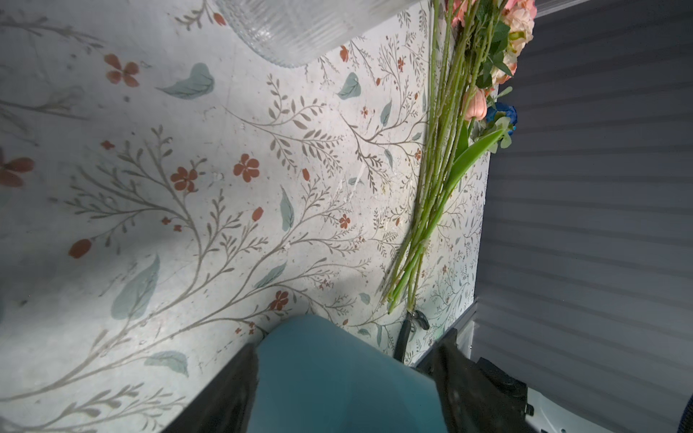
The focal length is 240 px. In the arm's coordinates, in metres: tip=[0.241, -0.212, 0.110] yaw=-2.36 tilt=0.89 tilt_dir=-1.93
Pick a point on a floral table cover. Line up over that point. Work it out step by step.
Floral table cover: at (208, 179)
Going straight down, the gripper lands at: (231, 287)
Gap right in the image ≈ -0.010 m
Gap up in the image ≈ 0.065 m
Image right, in the arm's axes = (cos(yaw), sin(yaw)) = (cos(-2.36), sin(-2.36)) = (-0.710, -0.704)
Image up, in the arm's axes = (-sin(yaw), cos(yaw)) = (0.704, -0.710)
Move = gap right · image right + gap up · image up = -0.010 · (-0.710, -0.704) + 0.065 · (0.704, -0.710) = (0.053, -0.039) m
Goal = tip + move = (0.241, -0.212) + (0.053, -0.039) = (0.294, -0.251) m
Distance to move = √(0.053² + (-0.039)²) = 0.066 m
Lined up already (within 0.02 m)? 0.066 ≥ 0.02, so no
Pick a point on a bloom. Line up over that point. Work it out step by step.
Bloom: at (246, 167)
Going straight down, the gripper lands at: (231, 287)
Gap right in the image ≈ 0.013 m
Gap up in the image ≈ 0.071 m
Image right, in the arm's axes = (cos(yaw), sin(yaw)) = (cos(-2.36), sin(-2.36)) = (-0.710, -0.704)
Image up, in the arm's axes = (-sin(yaw), cos(yaw)) = (0.704, -0.710)
Move = gap right · image right + gap up · image up = 0.013 · (-0.710, -0.704) + 0.071 · (0.704, -0.710) = (0.041, -0.060) m
Goal = tip + move = (0.241, -0.212) + (0.041, -0.060) = (0.282, -0.272) m
Distance to move = √(0.041² + (-0.060)²) = 0.073 m
Lined up already (within 0.02 m)? 0.073 ≥ 0.02, so no
